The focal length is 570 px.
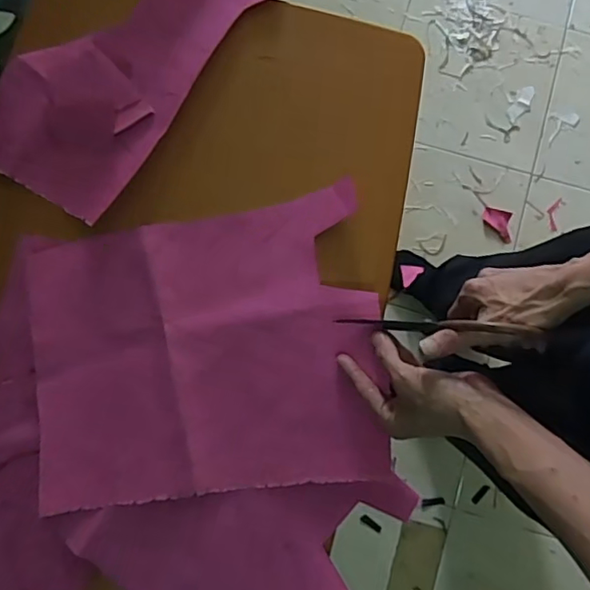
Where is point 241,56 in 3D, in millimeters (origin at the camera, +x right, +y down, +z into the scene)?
(-62, -279, 657)

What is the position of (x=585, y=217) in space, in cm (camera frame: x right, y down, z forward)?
(71.1, -19.0, 136.1)

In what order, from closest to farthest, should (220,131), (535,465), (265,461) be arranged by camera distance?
(535,465), (265,461), (220,131)

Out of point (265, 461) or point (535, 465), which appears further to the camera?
point (265, 461)

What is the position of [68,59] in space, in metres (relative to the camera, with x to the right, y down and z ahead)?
(-0.257, -0.268, 0.650)

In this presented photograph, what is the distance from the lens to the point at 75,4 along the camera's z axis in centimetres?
71.1

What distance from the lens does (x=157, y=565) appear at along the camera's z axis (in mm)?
588

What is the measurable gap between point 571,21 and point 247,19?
114.5 centimetres

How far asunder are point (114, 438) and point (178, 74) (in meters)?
0.41

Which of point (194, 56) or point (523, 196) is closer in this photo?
point (194, 56)

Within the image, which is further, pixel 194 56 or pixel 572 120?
pixel 572 120

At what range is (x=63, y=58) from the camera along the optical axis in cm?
65.1

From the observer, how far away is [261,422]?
1.980 ft

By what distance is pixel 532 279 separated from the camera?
48.6 centimetres

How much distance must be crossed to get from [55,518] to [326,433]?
0.910ft

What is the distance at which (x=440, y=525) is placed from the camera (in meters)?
1.29

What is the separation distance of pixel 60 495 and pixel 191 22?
0.53 m

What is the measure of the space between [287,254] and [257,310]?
0.226ft

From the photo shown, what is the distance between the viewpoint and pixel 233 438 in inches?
23.77

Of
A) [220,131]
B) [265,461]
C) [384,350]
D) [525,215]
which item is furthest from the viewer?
[525,215]

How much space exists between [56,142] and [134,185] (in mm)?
97

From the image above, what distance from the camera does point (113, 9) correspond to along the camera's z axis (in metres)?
0.71

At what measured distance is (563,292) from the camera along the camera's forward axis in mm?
461
